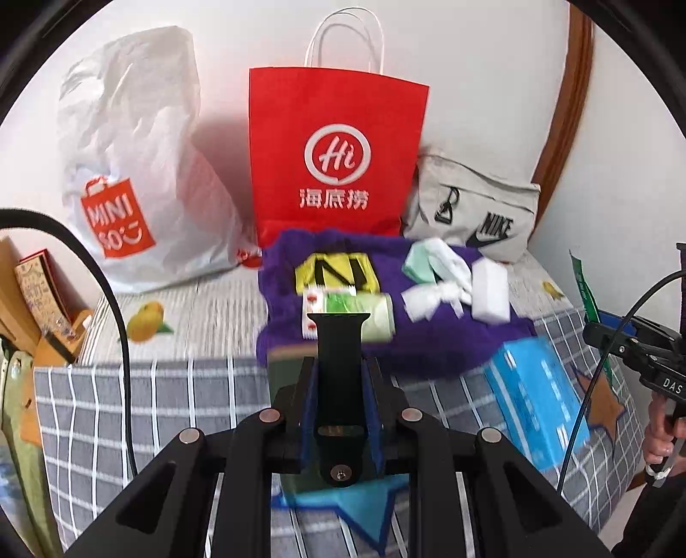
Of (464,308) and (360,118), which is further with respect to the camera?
(464,308)

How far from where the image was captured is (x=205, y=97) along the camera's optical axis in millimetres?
277

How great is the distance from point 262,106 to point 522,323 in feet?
1.41

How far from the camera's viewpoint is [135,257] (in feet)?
0.78

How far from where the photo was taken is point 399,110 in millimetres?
266

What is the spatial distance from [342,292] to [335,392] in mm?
204

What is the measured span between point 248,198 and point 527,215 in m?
0.54

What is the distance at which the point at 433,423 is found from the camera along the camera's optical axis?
7.2cm

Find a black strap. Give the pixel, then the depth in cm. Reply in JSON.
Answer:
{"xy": [342, 355], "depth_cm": 12.5}

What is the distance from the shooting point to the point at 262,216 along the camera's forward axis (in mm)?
357

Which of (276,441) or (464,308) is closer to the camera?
(276,441)

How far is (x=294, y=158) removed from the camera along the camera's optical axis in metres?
0.30

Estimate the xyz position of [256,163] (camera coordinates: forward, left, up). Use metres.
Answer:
(0.297, 0.106, 0.173)

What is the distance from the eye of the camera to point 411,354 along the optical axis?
0.25 metres

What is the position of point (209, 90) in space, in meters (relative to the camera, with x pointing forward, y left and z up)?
(0.271, 0.197, 0.314)

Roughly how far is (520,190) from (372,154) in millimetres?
344

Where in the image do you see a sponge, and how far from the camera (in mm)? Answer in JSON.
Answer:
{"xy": [490, 291], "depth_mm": 300}

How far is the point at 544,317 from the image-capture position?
0.35 meters

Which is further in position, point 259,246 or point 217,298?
point 259,246
